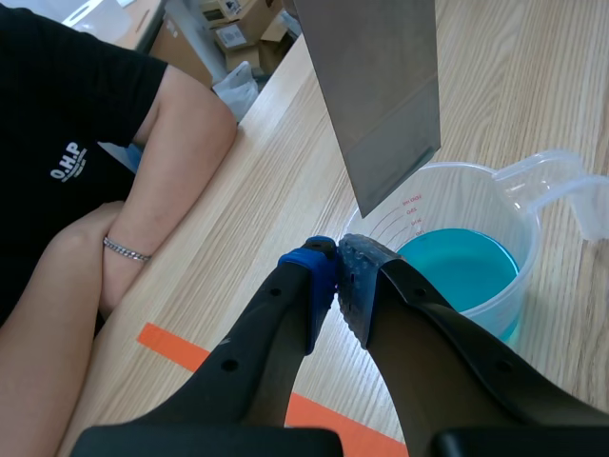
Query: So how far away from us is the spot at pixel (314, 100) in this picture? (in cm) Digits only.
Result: 46
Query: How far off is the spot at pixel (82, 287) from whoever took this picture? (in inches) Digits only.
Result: 15
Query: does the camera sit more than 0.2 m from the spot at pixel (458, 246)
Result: Yep
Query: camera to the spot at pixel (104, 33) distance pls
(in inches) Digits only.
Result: 44
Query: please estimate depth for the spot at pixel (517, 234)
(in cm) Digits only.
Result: 19
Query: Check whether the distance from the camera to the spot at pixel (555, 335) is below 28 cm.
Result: Yep
